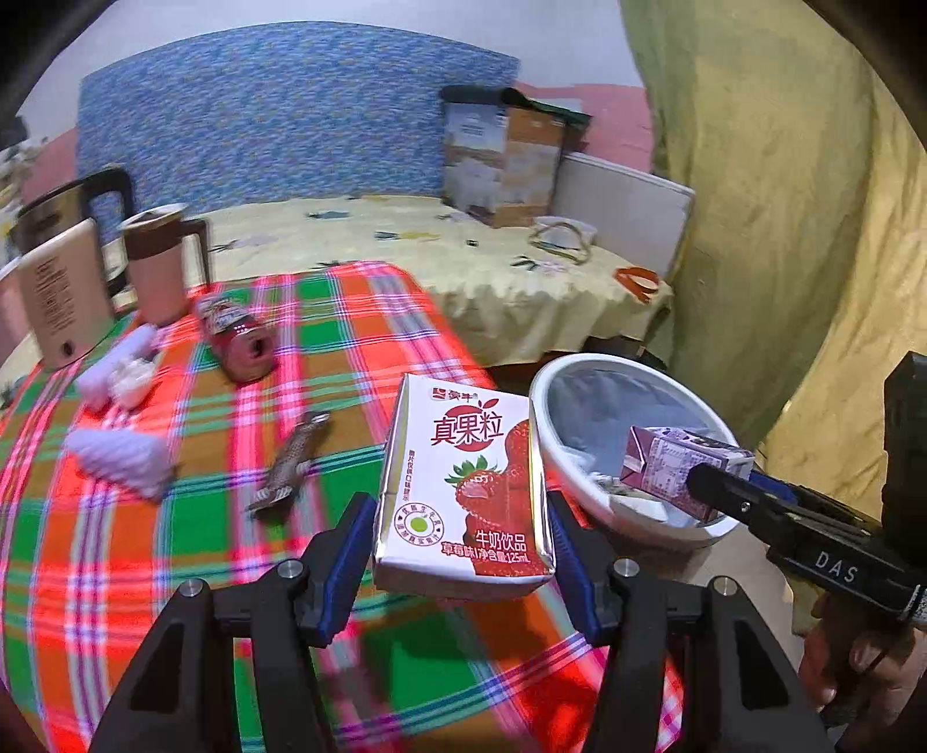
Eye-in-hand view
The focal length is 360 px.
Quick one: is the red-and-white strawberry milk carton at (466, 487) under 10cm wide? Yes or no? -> yes
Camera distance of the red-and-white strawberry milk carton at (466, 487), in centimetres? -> 10.4cm
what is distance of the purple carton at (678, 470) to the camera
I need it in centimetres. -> 16.1cm
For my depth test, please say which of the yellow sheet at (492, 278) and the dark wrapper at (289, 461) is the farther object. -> the yellow sheet
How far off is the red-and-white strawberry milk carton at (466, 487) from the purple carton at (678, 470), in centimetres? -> 12.8cm
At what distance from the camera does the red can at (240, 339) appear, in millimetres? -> 241mm
